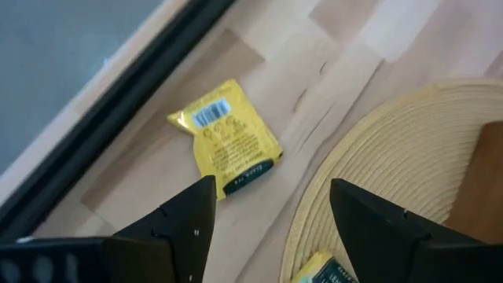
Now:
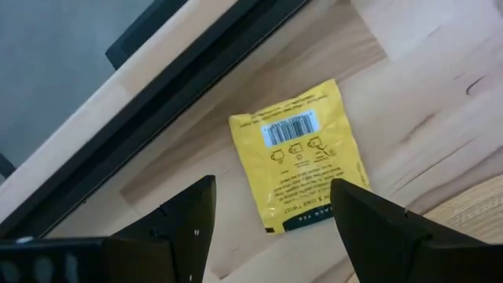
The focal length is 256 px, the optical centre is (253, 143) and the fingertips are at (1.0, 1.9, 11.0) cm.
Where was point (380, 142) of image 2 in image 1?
[277, 113]
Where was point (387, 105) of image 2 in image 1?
[274, 88]
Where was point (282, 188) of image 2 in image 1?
[216, 158]
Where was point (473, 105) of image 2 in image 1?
[327, 79]
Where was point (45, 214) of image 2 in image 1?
[11, 226]
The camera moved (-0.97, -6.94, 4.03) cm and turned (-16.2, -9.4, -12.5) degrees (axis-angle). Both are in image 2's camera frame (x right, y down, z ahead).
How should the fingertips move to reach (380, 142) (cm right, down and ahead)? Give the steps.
Match in image 1: (277, 113)
Lens distortion: small
With the camera's turn undone = (277, 113) rotated by (16.2, 9.4, 12.5) degrees = (339, 45)
Shift in y = 45 − 142 = -97 px
Pixels from centre = 45 − 143 = -98 px
Depth = (focal length × move down − pixels from centre × move ahead) / shift = (256 × (-6.94) − (-98) × 4.03) / (-97) = (-1776.64 − (-394.94)) / (-97) = -1381.7 / (-97) = 14.2 cm
Right of the camera = (x − centre x) × depth / focal length = (380 − 253) × 14.2 / 256 = 7.0 cm
Down from the camera = (y − centre y) × depth / focal length = (142 − 143) × 14.2 / 256 = -0.1 cm
From the fingertips = (right, down, depth) − fingertips = (7.0, -0.1, 14.2) − (1.0, 1.9, 11.0) = (6.0, -2.0, 3.2) cm
If I closed now, would that point be between the fingertips? no
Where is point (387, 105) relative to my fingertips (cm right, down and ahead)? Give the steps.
Match in image 1: (274, 88)
Lens distortion: small
With the camera's turn undone = (274, 88) rotated by (16.2, 9.4, 12.5) degrees = (344, 14)
Shift in y = 14 − 105 = -91 px
Pixels from centre = 14 − 143 = -129 px
Depth = (focal length × move down − pixels from centre × move ahead) / shift = (256 × (-6.94) − (-129) × 4.03) / (-91) = (-1776.64 − (-519.87)) / (-91) = -1256.77 / (-91) = 13.8 cm
Right of the camera = (x − centre x) × depth / focal length = (387 − 253) × 13.8 / 256 = 7.2 cm
Down from the camera = (y − centre y) × depth / focal length = (105 − 143) × 13.8 / 256 = -2.0 cm
From the fingertips = (right, down, depth) − fingertips = (7.2, -2.0, 13.8) − (1.0, 1.9, 11.0) = (6.2, -3.9, 2.8) cm
If I closed now, would that point be between the fingertips? no
